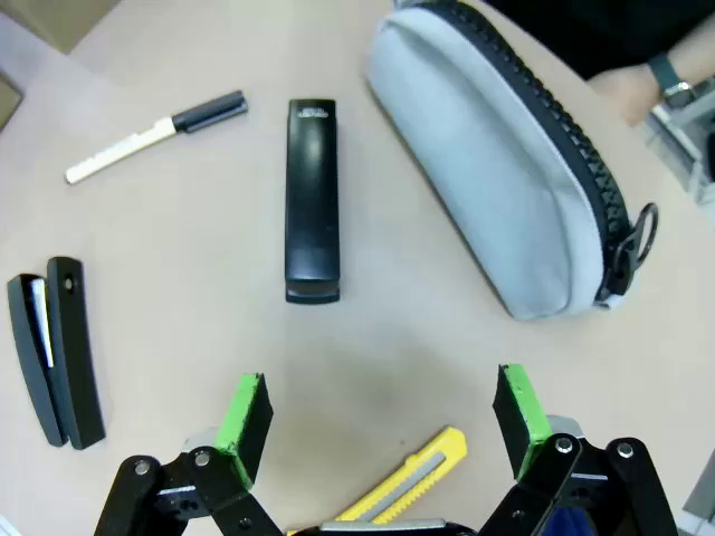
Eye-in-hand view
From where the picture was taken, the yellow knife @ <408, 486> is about 0.236 m away.
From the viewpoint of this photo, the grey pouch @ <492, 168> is 0.204 m away.
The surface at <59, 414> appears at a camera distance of 0.193 m.
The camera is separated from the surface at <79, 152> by 0.235 m.
